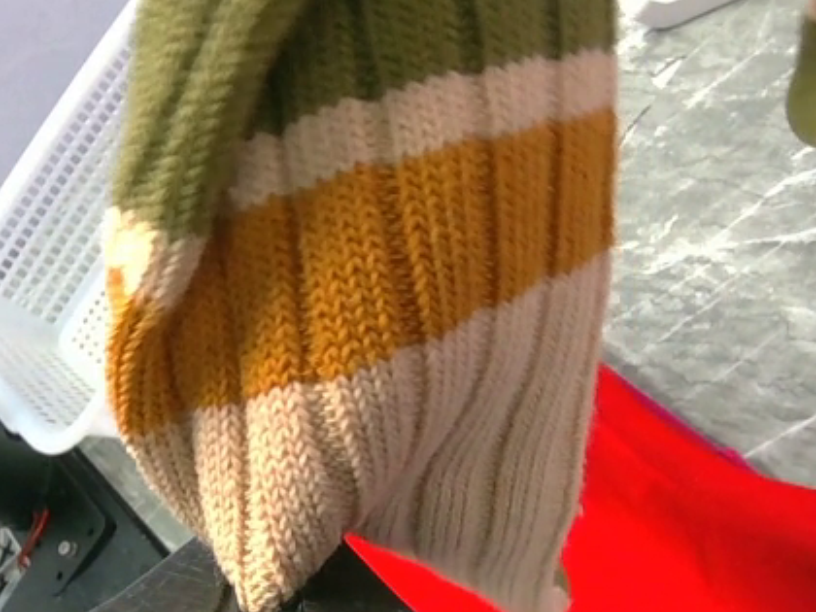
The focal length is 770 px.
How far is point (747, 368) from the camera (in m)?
0.365
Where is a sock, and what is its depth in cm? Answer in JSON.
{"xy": [358, 239], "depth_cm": 7.9}
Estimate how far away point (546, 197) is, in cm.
8.5
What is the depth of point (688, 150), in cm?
42.3
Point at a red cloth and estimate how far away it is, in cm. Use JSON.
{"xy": [739, 560], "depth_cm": 30.0}
